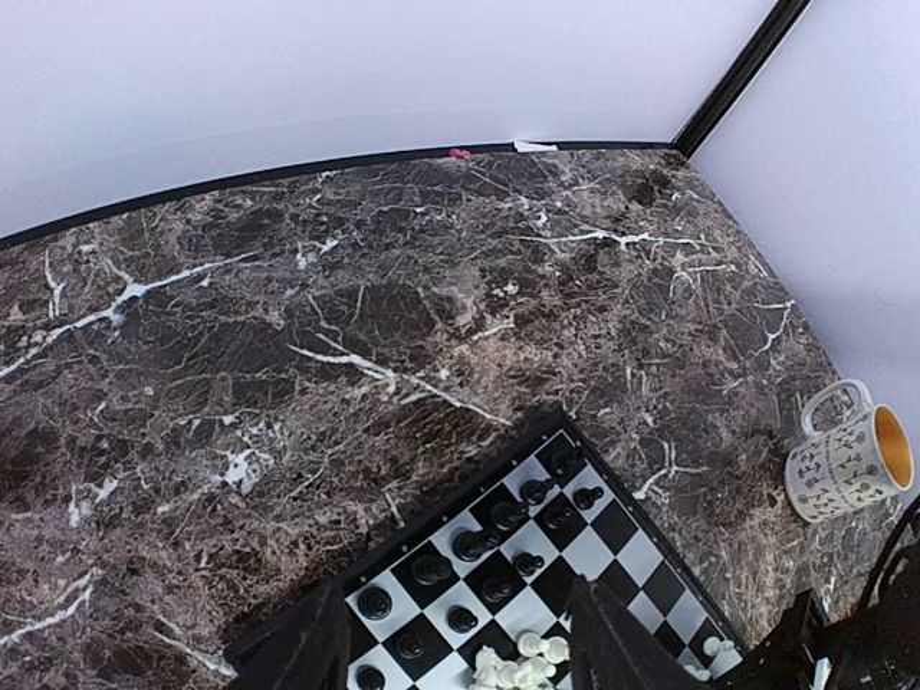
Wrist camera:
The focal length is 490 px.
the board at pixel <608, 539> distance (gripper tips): 26 cm
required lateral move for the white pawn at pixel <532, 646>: right
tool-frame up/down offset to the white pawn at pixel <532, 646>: 18 cm down
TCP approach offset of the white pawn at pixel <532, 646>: 10 cm
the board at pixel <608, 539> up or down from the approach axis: down
